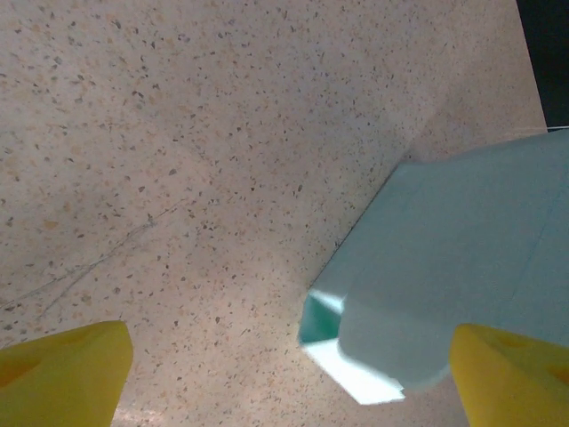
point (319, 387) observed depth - 29.7 cm
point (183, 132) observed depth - 18.9 cm
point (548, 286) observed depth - 15.7 cm
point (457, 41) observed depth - 37.0 cm
